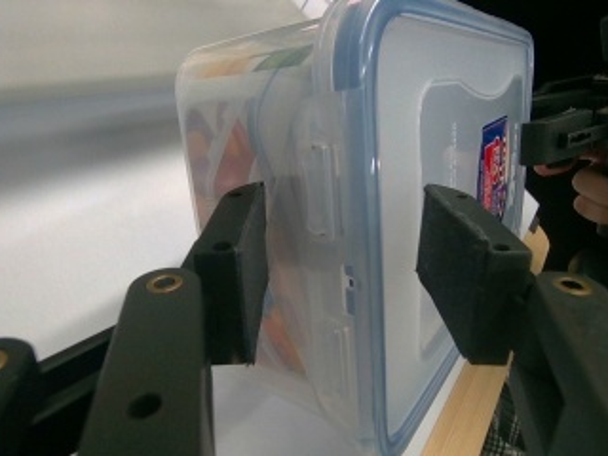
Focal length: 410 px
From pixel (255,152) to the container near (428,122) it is 6 cm.
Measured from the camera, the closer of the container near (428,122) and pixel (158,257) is the container near (428,122).
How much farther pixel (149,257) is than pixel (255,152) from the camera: 6 cm.
